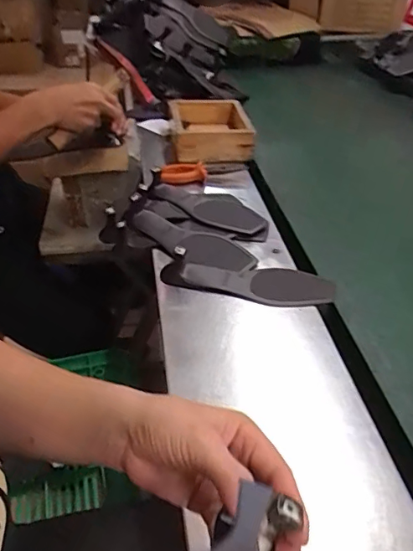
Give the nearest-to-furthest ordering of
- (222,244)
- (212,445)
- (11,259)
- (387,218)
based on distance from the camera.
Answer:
(212,445) → (222,244) → (11,259) → (387,218)

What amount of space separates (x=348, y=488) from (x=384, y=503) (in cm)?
3.2

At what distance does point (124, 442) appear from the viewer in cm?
32.6

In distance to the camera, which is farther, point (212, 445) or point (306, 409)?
point (306, 409)

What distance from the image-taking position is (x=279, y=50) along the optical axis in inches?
71.98

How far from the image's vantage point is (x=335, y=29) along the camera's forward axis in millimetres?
1863

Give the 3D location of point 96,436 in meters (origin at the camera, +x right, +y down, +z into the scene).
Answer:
(-0.076, 0.112, 0.335)

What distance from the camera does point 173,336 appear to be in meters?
0.592

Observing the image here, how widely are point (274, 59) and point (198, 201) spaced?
1178 millimetres

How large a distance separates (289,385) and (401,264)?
802mm

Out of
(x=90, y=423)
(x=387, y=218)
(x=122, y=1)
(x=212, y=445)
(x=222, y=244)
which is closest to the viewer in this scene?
(x=212, y=445)

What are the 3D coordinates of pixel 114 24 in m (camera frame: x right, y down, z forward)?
(-0.288, -0.784, 1.531)

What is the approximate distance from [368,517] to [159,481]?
0.201 m

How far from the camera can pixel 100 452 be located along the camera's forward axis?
33.6 centimetres

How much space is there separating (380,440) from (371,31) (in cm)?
172.4

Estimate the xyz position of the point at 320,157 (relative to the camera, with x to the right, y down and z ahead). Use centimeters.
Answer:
(27.6, -28.7, 118.2)

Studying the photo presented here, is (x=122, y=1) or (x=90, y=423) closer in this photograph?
(x=90, y=423)

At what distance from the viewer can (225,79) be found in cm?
133.6

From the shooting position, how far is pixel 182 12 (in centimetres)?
131.7

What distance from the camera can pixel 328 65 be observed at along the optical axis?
1764 mm

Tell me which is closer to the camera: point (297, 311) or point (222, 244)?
point (297, 311)

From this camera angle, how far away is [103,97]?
84.3cm

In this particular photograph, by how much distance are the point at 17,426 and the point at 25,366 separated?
0.148 ft
